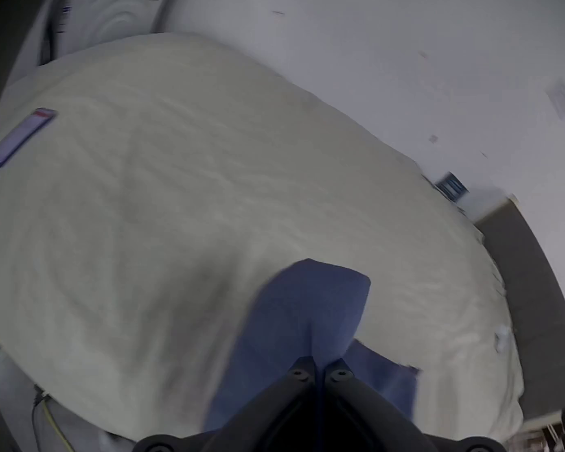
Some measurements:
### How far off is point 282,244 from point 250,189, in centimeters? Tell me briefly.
The distance from point 250,189 to point 282,244 is 11.1 cm.

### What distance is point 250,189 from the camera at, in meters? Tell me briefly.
Seen from the camera, point 250,189 lies at a depth of 0.386 m.

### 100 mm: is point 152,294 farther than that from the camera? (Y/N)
Y

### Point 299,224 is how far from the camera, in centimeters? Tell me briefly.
The range from the camera to point 299,224 is 38.7 cm.

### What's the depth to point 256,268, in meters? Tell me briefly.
In this image, the depth of point 256,268 is roughly 0.306 m.

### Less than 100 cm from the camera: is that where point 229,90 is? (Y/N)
Y

